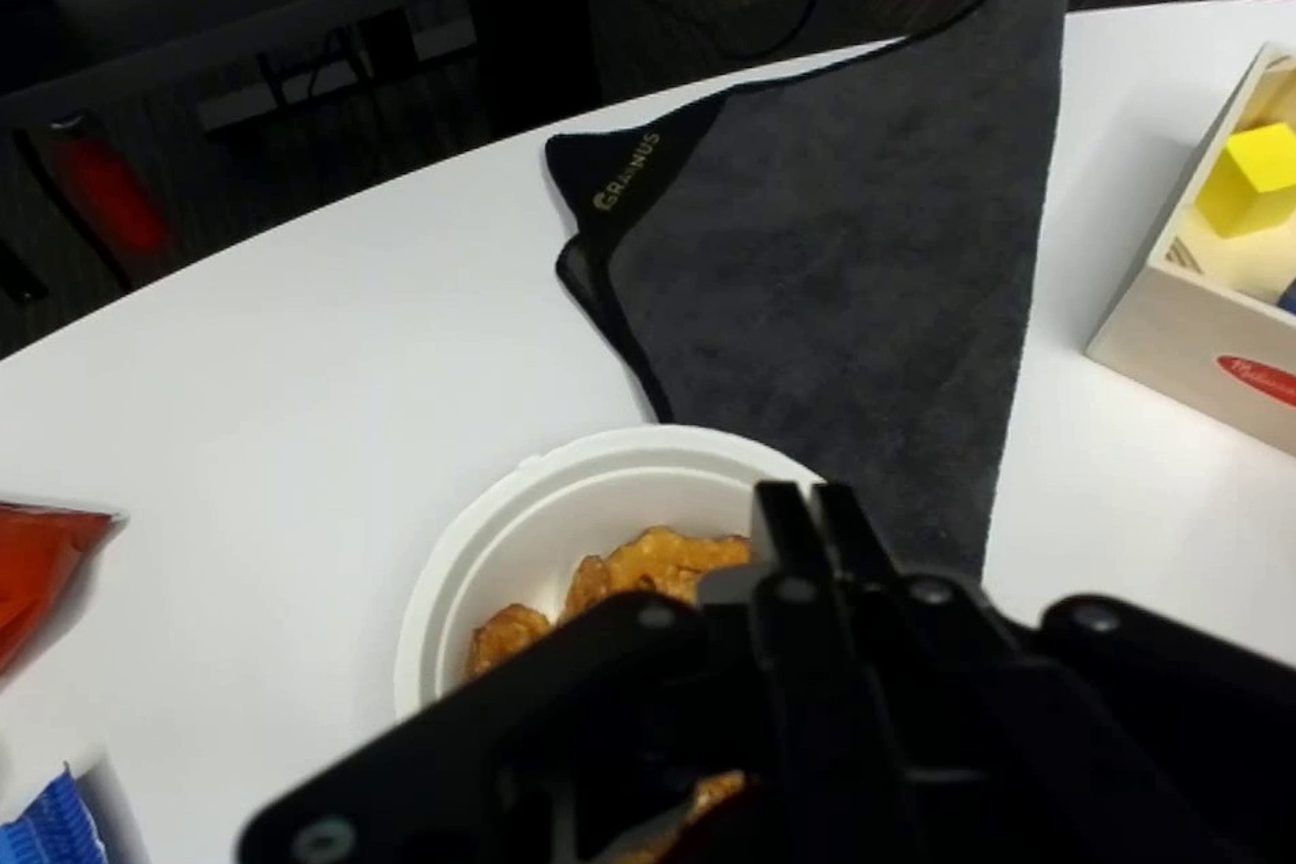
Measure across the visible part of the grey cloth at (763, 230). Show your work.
Physical size ~ 19.4 cm
Opposite edges: (570, 202), (1032, 269)
Apparent size = sqrt((1032 - 570)**2 + (269 - 202)**2) = 467 px
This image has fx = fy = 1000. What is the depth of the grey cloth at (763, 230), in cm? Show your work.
Distance from the camera = focal length * physical size / apparent size = 1000 * 19.4 / 467 = 41.5 cm
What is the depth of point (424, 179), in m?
0.460
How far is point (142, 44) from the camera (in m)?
0.373
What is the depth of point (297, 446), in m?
0.396
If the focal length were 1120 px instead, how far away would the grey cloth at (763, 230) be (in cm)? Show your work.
Distance from the camera = focal length * physical size / apparent size = 1120 * 19.4 / 467 = 46.5 cm
